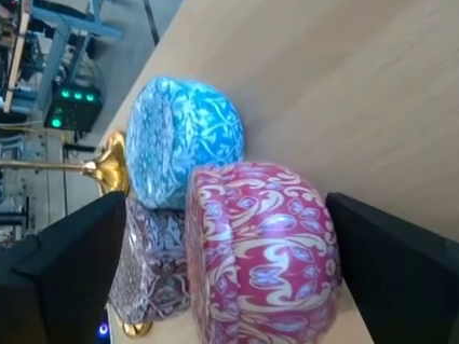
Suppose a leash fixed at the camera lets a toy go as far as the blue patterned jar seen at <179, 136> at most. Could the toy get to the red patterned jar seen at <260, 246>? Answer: yes
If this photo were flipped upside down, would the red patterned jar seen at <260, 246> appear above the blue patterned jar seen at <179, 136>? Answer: yes
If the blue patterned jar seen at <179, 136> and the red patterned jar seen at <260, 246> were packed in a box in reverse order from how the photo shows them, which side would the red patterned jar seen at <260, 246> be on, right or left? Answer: left
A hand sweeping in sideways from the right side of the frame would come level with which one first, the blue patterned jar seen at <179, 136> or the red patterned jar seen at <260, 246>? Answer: the red patterned jar
